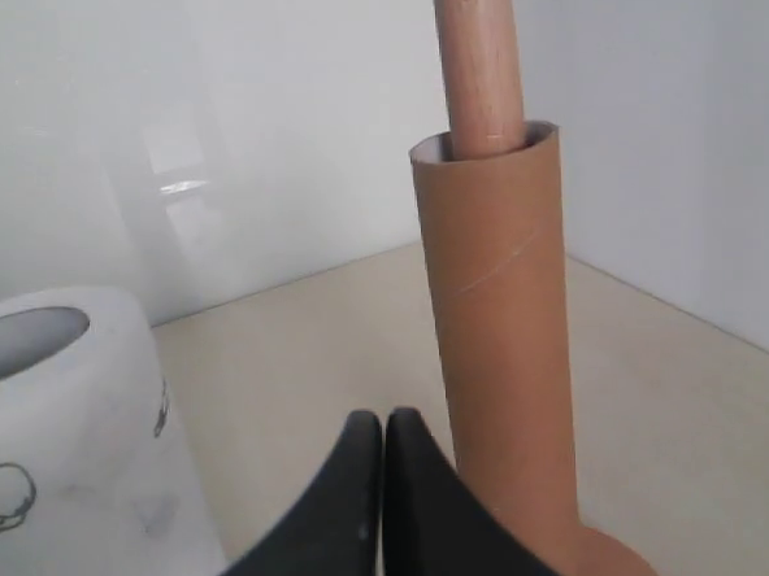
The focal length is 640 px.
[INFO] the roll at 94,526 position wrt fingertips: left: 8.4 cm, down: 6.0 cm, forward: 5.1 cm
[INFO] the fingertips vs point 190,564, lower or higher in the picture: higher
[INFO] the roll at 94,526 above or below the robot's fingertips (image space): below
